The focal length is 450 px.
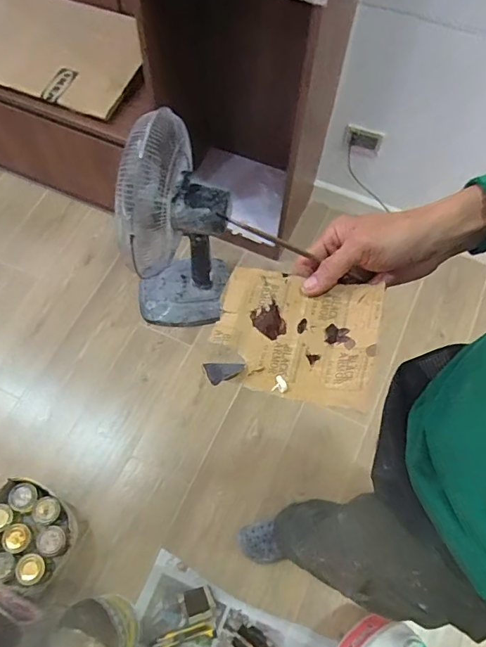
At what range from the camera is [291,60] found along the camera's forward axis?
1282mm

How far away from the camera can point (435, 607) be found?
466 millimetres

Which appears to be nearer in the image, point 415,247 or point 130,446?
point 415,247

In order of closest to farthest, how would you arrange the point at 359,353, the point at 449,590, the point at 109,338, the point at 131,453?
the point at 359,353 < the point at 449,590 < the point at 131,453 < the point at 109,338

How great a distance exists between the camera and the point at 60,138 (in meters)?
1.506

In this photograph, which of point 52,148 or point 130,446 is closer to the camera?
point 130,446

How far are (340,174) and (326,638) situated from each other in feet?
4.564

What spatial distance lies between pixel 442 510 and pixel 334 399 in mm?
158

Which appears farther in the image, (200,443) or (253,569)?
(200,443)

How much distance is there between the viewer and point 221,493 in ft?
4.016

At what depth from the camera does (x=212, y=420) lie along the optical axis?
1.360 metres

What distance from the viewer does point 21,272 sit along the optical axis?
1616mm

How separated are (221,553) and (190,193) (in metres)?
0.940

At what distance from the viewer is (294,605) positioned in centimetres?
109.2

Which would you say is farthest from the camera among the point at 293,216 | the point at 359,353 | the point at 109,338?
the point at 293,216

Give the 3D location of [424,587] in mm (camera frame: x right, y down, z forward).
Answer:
(198, 292, 468)

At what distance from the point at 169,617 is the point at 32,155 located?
146.1 centimetres

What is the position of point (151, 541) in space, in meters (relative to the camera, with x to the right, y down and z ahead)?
(-0.252, 0.607, 1.159)

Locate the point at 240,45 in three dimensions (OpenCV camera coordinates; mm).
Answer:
(-10, -628, 1111)

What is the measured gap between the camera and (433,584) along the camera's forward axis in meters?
0.451

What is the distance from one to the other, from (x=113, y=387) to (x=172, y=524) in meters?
0.459

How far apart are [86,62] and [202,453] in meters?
1.178

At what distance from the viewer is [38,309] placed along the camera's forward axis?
146.9 centimetres
